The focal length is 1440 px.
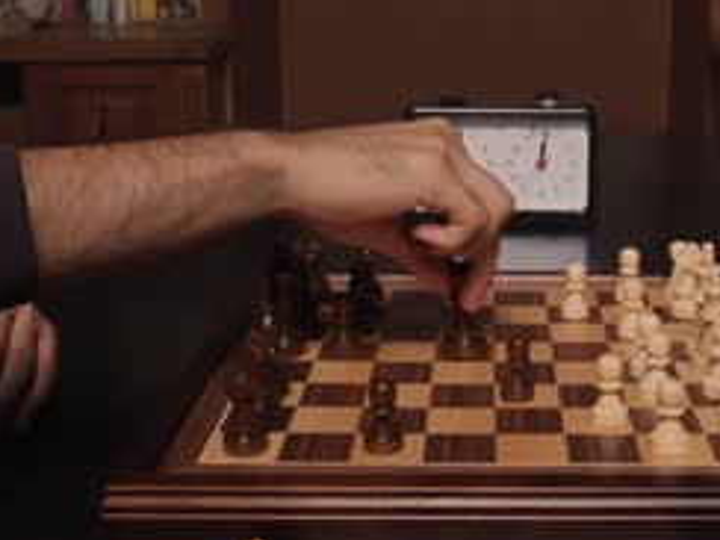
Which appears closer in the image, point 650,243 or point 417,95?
point 650,243

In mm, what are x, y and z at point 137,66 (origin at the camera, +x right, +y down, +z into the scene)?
(-514, -473, 3403)

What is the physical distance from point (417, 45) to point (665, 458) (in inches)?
124

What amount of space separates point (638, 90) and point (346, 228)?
3043 millimetres

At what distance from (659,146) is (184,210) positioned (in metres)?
1.62

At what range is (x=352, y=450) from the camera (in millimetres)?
964

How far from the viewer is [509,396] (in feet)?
3.53

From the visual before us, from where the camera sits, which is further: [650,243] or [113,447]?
[650,243]

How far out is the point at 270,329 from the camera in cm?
122

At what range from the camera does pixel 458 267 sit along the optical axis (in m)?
1.20

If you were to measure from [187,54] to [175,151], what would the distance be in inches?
95.5

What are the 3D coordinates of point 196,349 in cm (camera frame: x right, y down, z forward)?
(-15, 7, 133)

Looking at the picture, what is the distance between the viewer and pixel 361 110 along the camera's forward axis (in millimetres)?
4023

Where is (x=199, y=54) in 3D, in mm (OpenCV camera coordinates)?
(-368, -497, 3363)

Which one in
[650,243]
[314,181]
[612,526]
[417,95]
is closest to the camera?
[612,526]

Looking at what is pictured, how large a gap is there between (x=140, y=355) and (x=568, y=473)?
1.80 ft

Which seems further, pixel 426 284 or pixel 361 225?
pixel 426 284

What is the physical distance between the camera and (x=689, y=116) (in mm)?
3636

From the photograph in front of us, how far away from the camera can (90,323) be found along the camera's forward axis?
4.75ft

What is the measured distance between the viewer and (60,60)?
3.43 m

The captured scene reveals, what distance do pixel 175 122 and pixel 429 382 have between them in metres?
2.38

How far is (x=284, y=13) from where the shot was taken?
400 cm

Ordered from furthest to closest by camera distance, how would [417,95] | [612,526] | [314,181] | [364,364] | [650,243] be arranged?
[417,95], [650,243], [364,364], [314,181], [612,526]
